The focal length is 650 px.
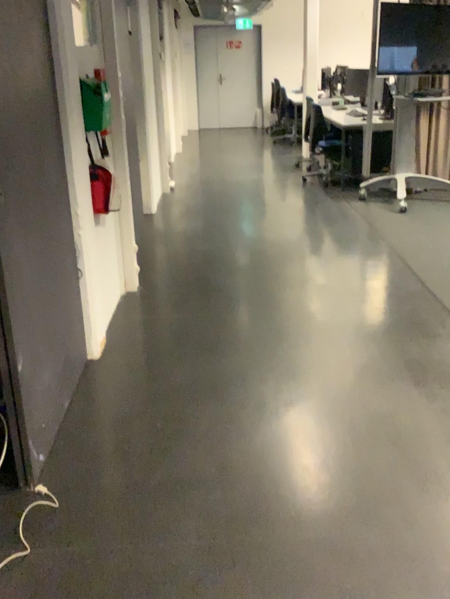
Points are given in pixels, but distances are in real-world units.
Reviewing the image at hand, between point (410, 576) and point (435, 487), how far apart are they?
448mm

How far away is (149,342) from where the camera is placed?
3.59 metres

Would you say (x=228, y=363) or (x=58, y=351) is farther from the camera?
(x=228, y=363)

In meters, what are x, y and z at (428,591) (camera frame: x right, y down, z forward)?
(0.59, 0.84, 1.90)

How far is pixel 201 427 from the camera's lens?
277cm

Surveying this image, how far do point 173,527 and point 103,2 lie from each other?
2.73 meters

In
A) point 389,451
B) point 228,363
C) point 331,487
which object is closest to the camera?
point 331,487

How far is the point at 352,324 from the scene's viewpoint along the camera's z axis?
3747 mm

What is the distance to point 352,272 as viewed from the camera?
460cm

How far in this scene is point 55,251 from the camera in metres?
2.67

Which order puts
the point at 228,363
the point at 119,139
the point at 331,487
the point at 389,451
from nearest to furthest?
the point at 331,487 → the point at 389,451 → the point at 228,363 → the point at 119,139

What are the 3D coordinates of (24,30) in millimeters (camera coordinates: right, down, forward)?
(-726, -978, 2333)

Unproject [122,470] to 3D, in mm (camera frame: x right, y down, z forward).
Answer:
(-387, 642, 2505)

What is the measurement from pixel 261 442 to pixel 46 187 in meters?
1.33

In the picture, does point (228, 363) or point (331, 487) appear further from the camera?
point (228, 363)

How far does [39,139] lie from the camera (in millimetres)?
2477

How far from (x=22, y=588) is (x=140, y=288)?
2.65 metres

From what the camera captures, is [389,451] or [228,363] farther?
[228,363]

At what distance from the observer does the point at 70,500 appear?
235 cm

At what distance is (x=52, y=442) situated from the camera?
2.66 meters

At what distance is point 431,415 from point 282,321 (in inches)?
48.2

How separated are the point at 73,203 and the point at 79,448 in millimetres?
1092

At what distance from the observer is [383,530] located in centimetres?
214
